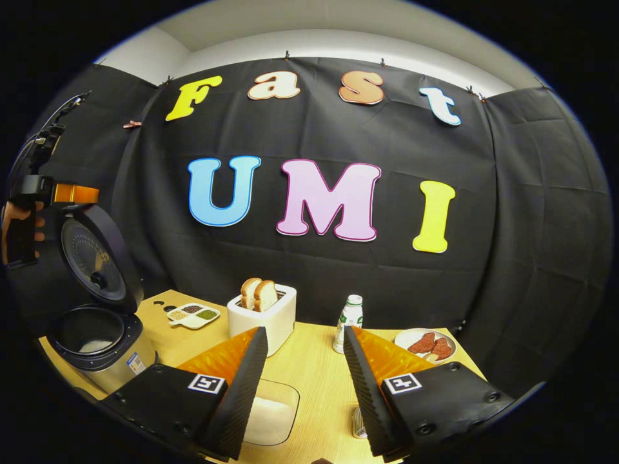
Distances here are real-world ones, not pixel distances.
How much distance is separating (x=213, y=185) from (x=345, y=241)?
561 mm

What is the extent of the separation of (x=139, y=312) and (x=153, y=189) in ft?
1.935

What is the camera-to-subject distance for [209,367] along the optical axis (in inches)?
3.06

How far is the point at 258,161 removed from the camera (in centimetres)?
71.8

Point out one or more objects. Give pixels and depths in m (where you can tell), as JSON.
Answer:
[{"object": "table", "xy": [315, 370], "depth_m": 0.405}, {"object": "clear rice container", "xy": [272, 412]}, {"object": "rice cooker", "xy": [99, 345]}]

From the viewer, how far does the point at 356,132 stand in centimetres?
68.3

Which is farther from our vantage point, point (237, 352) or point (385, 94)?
point (385, 94)

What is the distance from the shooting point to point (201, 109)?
718 mm

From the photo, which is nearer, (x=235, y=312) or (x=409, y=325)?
(x=235, y=312)

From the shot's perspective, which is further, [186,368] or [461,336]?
[461,336]

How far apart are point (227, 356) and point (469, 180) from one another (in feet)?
3.165

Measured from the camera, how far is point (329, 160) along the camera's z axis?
2.278ft

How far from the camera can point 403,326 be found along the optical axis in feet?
2.305

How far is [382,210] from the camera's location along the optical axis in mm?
685

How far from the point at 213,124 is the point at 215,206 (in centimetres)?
42.8

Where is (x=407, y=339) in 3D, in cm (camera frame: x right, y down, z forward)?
(32.0, 39.1, 53.0)

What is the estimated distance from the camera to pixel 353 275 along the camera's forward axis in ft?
2.311

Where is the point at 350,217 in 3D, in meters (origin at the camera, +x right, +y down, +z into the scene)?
(0.140, -0.056, 0.694)
